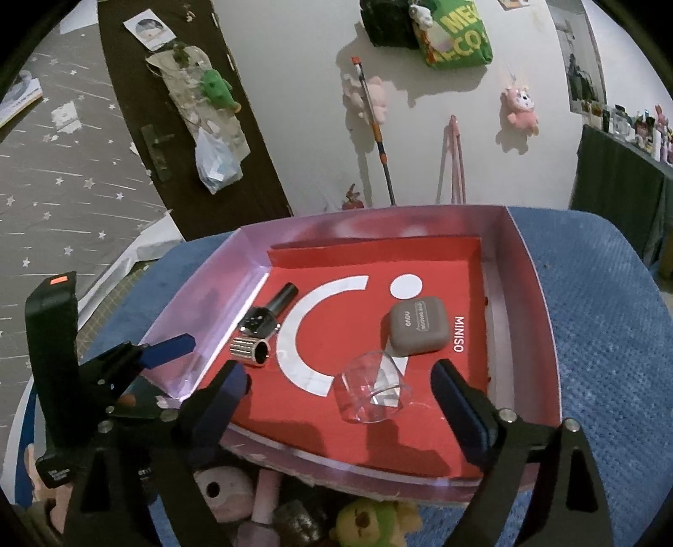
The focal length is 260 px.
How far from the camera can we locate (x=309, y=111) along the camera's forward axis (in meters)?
1.137

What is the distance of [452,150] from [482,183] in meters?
0.249

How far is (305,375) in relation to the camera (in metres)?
0.211

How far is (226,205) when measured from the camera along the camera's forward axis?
3.588ft

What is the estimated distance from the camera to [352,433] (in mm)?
162

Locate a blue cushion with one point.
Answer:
(609, 336)

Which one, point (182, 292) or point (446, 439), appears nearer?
point (446, 439)

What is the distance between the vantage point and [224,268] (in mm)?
302

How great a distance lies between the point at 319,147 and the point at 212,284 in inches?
50.73

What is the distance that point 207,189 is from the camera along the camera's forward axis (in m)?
0.984

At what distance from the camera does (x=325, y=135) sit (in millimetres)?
1225

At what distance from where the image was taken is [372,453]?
147 millimetres

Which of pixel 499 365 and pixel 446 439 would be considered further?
pixel 499 365

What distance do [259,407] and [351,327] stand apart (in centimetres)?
11.0

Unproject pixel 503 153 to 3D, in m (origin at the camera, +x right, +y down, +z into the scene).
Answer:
(0.850, -0.708, 0.979)

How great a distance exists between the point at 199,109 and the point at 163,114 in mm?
183

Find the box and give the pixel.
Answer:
(542,336)

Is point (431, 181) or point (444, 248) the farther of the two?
point (431, 181)

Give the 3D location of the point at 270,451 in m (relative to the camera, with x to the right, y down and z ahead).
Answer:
(-0.047, 0.111, 0.151)

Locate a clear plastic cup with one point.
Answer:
(370,393)
